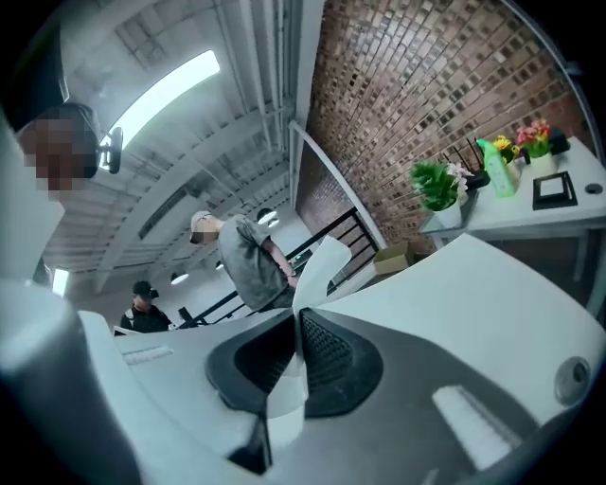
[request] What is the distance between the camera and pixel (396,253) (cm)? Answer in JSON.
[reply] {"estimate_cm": 154.2}
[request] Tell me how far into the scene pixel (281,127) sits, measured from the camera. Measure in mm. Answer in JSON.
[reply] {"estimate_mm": 1747}
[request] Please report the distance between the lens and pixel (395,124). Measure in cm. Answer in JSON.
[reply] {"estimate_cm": 79.2}
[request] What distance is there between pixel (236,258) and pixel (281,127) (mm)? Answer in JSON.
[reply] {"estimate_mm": 1895}
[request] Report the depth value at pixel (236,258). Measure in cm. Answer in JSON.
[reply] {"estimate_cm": 88.8}
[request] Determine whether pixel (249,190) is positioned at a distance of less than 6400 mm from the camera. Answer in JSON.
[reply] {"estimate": true}
